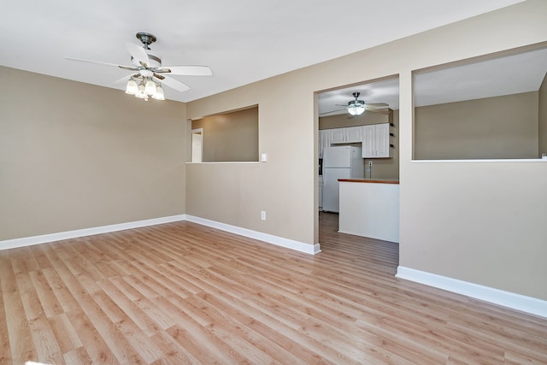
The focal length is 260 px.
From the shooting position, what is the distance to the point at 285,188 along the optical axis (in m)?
3.76

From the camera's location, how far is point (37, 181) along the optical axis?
3830 millimetres

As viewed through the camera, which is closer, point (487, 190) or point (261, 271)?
point (487, 190)

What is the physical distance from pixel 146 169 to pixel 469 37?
5.06 metres

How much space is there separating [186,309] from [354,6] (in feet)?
9.30

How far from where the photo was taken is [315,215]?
348 cm

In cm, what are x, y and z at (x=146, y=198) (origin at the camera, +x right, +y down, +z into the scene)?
(-244, 31, 500)

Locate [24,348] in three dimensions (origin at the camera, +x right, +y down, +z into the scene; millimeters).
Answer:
(-1554, 1034, 1622)

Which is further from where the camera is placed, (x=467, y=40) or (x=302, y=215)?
(x=302, y=215)

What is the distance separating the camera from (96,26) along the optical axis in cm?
248

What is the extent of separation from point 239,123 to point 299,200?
2866mm

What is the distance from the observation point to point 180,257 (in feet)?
10.8

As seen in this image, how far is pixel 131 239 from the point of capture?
4059 mm

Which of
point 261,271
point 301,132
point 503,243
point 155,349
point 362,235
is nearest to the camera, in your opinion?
point 155,349

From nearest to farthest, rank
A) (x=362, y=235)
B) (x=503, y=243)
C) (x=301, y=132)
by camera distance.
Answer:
(x=503, y=243) → (x=301, y=132) → (x=362, y=235)

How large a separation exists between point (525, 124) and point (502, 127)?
0.94 ft

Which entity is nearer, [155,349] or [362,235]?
[155,349]

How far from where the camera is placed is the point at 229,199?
463 centimetres

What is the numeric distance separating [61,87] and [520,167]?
227 inches

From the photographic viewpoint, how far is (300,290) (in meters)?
2.44

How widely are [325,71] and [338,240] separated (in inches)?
97.7

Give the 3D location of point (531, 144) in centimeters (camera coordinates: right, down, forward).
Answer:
(437, -65, 441)

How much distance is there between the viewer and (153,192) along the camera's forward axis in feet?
16.7
